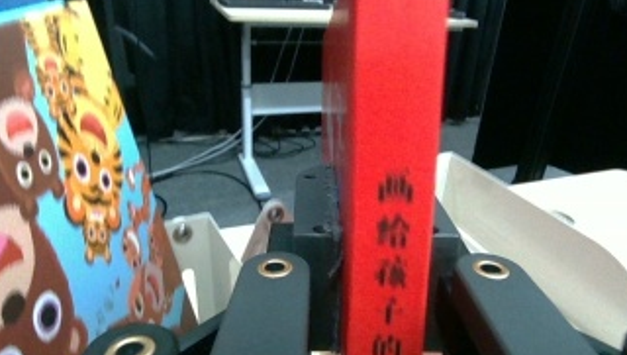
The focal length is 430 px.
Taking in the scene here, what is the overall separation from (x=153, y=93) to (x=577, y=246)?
89.12 inches

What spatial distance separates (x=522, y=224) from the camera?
0.217 meters

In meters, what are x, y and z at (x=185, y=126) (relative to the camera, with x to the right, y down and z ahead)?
(-0.708, -0.282, 2.357)

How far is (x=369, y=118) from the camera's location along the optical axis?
61 millimetres

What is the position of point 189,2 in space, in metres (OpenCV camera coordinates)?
(-0.610, -0.857, 2.081)

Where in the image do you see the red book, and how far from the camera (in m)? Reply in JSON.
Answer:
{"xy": [388, 134], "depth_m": 0.061}

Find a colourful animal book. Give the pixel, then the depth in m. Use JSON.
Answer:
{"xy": [12, 210], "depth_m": 0.100}

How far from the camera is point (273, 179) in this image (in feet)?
6.796

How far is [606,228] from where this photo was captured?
0.520 meters

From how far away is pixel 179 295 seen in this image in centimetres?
20.7

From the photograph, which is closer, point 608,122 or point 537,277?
point 537,277

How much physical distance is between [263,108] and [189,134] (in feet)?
1.786

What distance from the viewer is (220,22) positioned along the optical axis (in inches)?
85.25

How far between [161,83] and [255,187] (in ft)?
2.577

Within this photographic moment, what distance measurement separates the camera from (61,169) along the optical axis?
0.405ft

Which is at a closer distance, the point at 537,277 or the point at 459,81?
the point at 537,277

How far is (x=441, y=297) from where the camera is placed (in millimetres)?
78

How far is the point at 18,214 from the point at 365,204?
0.286 feet

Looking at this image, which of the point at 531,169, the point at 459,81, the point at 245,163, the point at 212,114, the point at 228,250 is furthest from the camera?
the point at 459,81
